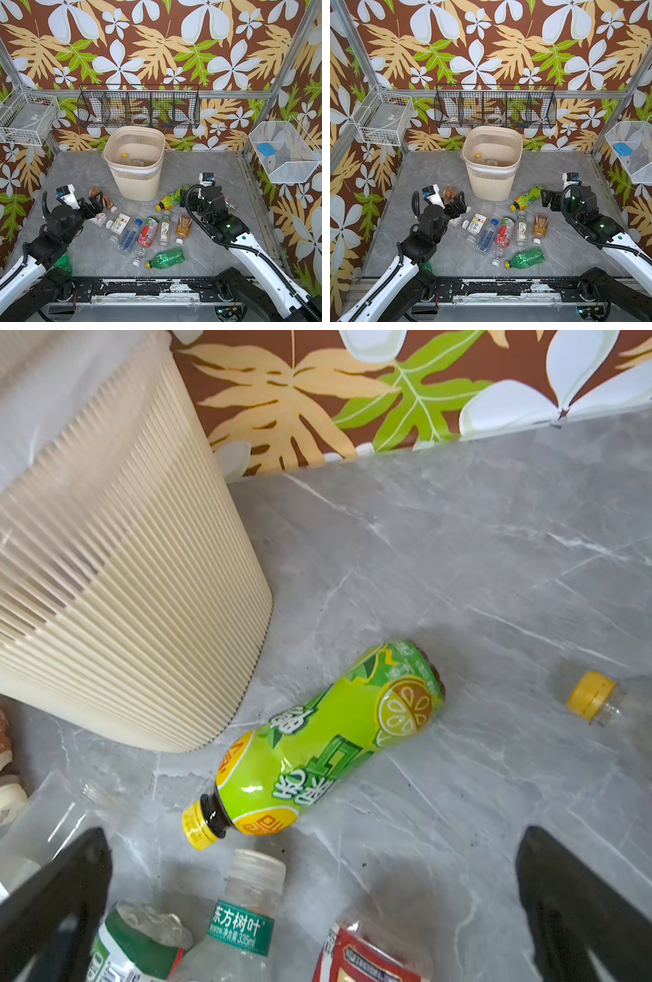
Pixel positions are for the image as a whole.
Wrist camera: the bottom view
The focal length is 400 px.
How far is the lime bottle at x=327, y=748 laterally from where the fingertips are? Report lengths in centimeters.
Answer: right: 1.2 centimeters
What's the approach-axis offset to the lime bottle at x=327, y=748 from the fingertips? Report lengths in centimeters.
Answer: approximately 14.8 centimeters
